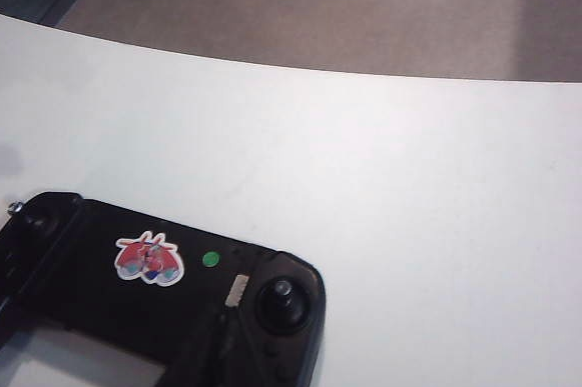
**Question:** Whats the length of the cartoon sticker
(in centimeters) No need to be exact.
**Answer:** Approximately 4 centimetres.

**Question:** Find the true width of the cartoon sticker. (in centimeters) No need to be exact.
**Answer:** I'd put it at 3 centimetres.

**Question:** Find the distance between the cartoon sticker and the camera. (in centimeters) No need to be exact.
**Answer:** 28 centimetres from the camera.

